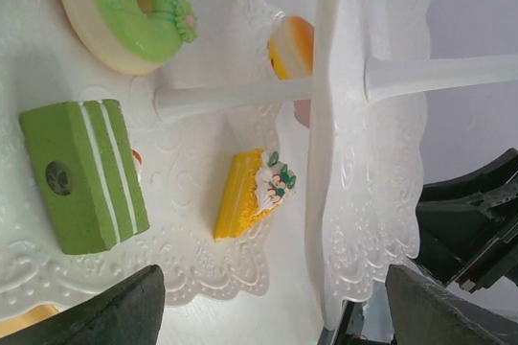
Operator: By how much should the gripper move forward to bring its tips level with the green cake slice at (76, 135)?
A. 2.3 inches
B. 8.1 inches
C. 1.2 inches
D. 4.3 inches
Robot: A.
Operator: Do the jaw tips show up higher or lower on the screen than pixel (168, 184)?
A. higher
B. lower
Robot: B.
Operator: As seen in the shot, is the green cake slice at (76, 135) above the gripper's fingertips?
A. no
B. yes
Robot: B.
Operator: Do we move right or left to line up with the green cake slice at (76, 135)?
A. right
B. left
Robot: B.
